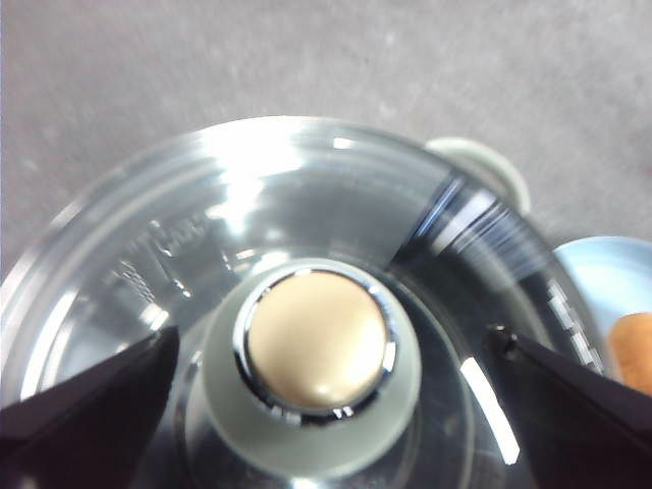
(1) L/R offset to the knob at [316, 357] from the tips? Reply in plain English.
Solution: The sideways correction needed to align the end effector with the knob at [316, 357] is 0.5 cm left.
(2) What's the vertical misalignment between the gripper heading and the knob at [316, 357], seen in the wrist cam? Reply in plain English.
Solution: In the gripper's own frame, the knob at [316, 357]'s up/down displacement from the approach line is 0.2 cm down.
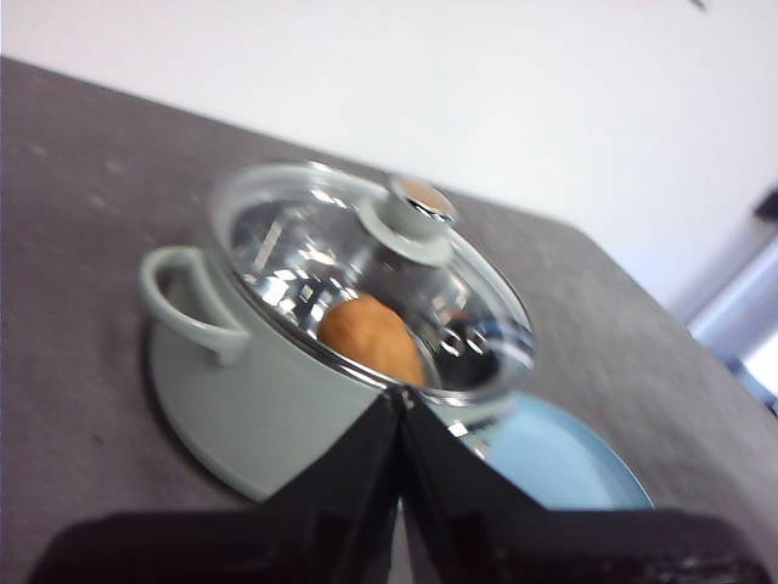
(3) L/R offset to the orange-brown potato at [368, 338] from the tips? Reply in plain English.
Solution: The sideways correction needed to align the end effector with the orange-brown potato at [368, 338] is 2.0 cm left.
